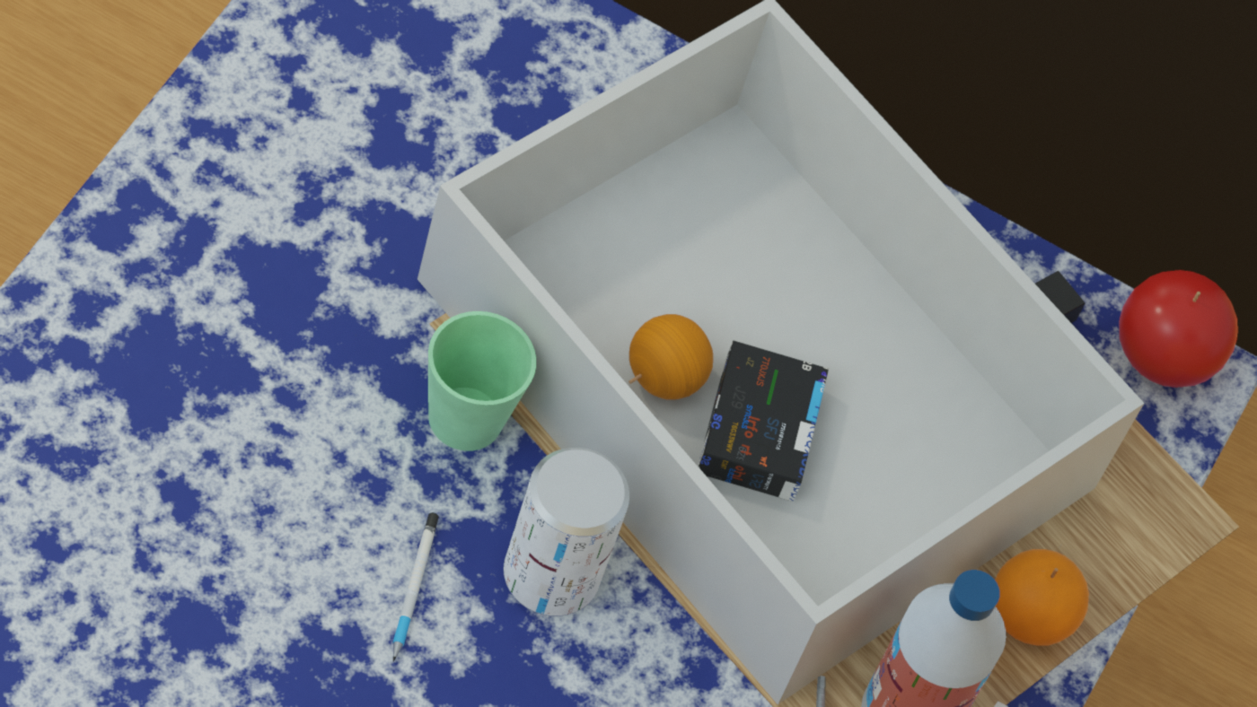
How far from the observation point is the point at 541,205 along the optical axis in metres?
2.675

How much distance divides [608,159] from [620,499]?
33.6 centimetres

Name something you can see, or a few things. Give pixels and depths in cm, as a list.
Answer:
- bottle (942,647): 241.4 cm
- cup (476,378): 260.4 cm

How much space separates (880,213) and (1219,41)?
1.210 feet

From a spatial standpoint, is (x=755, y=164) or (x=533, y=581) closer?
(x=533, y=581)

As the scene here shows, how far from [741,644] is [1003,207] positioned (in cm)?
76.0

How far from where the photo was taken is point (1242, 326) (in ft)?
10.293

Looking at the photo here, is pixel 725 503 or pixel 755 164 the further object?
pixel 755 164

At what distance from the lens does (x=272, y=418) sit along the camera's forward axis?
8.456 ft

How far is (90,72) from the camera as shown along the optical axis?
344.2 centimetres

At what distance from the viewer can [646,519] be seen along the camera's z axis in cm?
255.1

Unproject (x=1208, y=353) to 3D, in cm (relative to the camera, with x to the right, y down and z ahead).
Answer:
(41.0, 0.0, 266.7)

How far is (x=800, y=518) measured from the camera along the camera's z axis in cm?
260.5

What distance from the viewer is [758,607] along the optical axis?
8.148ft

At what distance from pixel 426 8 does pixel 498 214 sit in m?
0.220

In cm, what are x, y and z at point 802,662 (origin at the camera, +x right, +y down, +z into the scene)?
(11.4, 20.4, 248.4)

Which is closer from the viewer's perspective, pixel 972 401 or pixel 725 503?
pixel 725 503

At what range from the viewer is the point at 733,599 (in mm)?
2506
